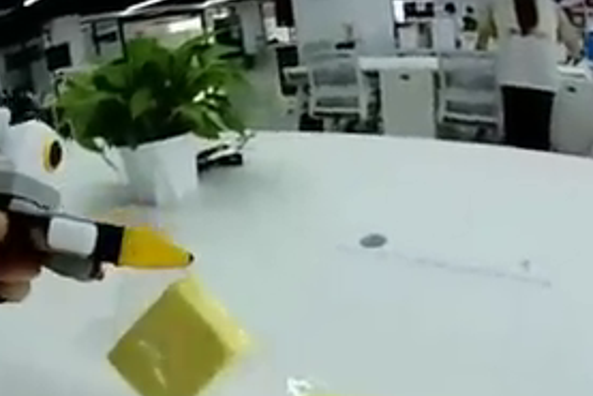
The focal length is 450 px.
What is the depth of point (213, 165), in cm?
105.3
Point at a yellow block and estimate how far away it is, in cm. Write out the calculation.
Position in the image: (172, 354)
Opposite edges: (144, 314), (211, 381)
Apparent span = √((211 − 144)² + (381 − 314)²) = 95 px
Real span ≈ 6.7 cm
Distance = focal length × real span ÷ apparent span = 450 × 6.7 ÷ 95 = 31.7 cm
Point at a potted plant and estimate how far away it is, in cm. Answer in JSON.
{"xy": [153, 99], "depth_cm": 73.7}
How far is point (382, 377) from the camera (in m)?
0.381
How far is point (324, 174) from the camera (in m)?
0.899
